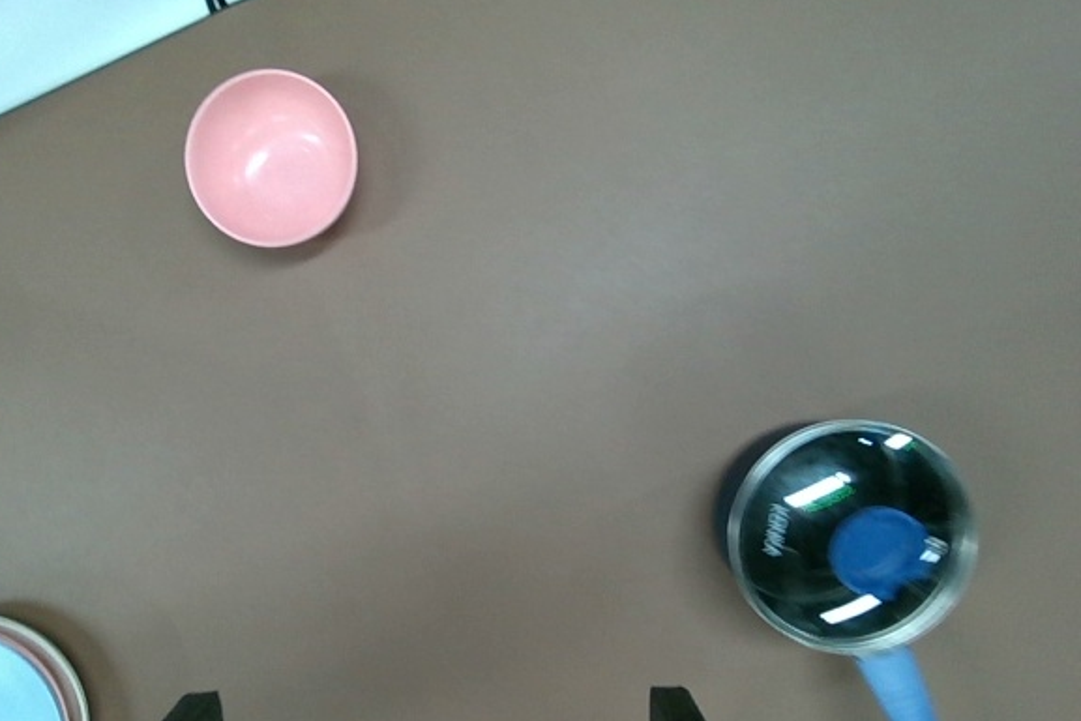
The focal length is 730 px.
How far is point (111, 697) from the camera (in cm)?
66.1
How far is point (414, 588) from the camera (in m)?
0.63
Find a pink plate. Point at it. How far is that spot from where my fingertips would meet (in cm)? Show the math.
Where the fingertips would meet: at (438, 703), depth ~ 16.4 cm
Pink plate: at (270, 145), depth ~ 60.5 cm
Ahead = object depth - fingertip depth = 60.5 - 16.4 = 44.1 cm
Right of the fingertips ~ -17.0 cm
Down from the fingertips ~ -30.7 cm
Straight-line distance = sqrt(ahead**2 + right**2 + down**2) = sqrt(44.1**2 + (-17.0)**2 + (-30.7)**2) = 56.4 cm
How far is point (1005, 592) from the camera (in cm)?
59.6
